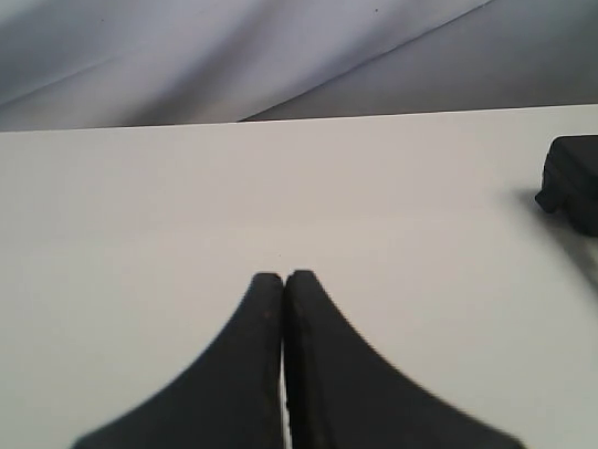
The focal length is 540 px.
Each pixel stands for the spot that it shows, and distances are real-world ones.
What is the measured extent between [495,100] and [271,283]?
37.46 inches

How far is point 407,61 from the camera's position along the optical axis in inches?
35.80

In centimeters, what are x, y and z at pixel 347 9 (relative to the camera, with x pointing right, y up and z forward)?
(7.7, 34.0, 84.8)

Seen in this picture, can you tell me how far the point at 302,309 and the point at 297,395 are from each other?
1.4 centimetres

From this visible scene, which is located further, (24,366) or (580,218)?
(580,218)

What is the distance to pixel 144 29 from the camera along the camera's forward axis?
0.846m

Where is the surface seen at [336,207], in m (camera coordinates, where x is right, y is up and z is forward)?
(0.035, 0.016, 0.504)

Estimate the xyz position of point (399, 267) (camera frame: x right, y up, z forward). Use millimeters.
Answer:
(79, -33, 433)

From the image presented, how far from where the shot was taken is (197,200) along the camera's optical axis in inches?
20.54

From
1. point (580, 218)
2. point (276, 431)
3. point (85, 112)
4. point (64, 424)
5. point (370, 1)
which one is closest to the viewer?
point (276, 431)

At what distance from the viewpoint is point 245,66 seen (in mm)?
894

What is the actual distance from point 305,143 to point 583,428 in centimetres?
39.1

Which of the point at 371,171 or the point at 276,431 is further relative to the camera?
the point at 371,171

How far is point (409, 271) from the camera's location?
42.7 cm

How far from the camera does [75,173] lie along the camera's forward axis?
57.7cm

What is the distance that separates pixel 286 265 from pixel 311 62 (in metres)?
0.553

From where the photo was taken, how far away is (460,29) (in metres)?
0.884

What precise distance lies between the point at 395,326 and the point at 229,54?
0.634 metres

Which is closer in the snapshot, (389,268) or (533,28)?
(389,268)

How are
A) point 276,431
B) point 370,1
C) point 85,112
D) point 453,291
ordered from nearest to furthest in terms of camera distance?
point 276,431
point 453,291
point 370,1
point 85,112

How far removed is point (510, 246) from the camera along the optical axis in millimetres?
450

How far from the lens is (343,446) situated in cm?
5.6
